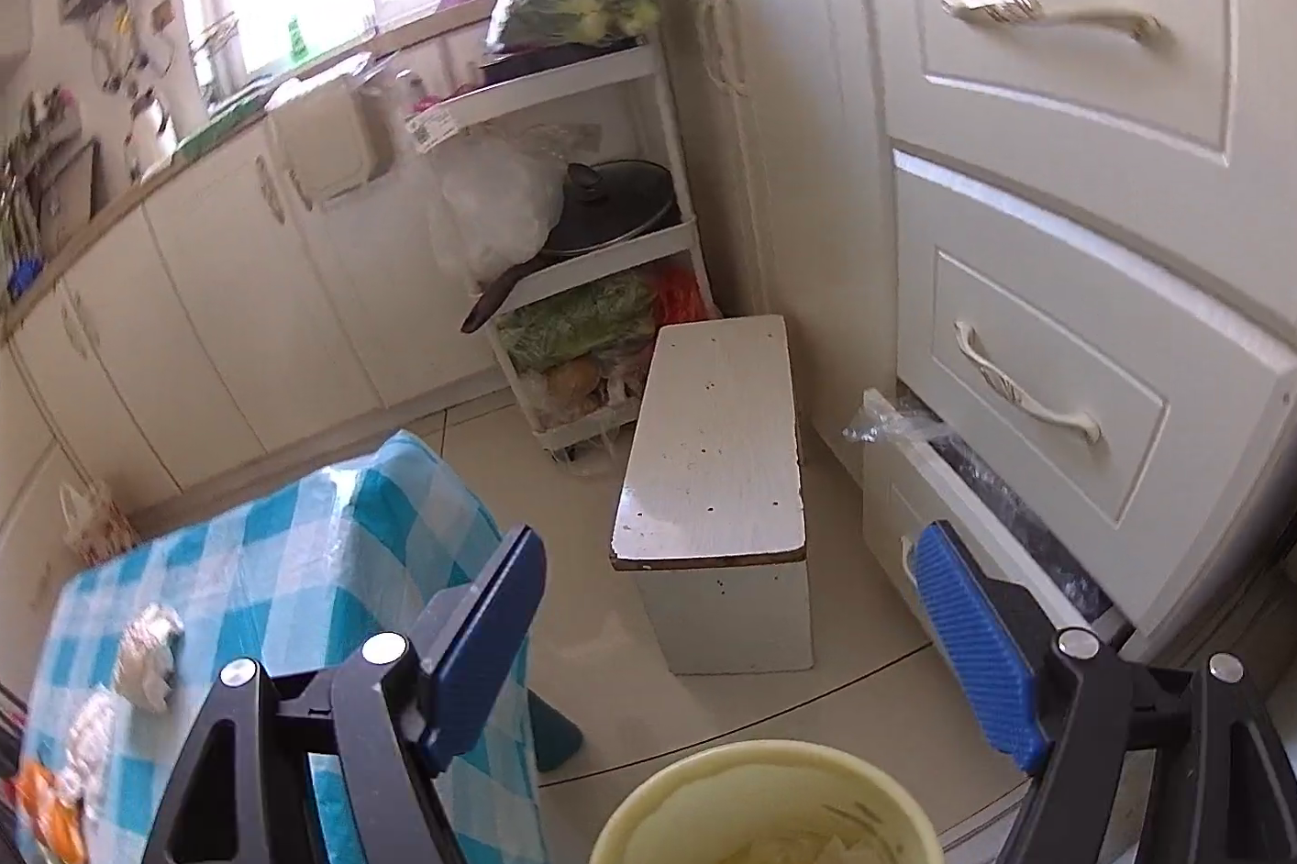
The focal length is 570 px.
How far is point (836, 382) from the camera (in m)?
0.67
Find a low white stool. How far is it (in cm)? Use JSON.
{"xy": [708, 524], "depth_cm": 47.8}
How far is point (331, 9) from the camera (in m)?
0.95
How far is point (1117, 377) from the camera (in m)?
0.25
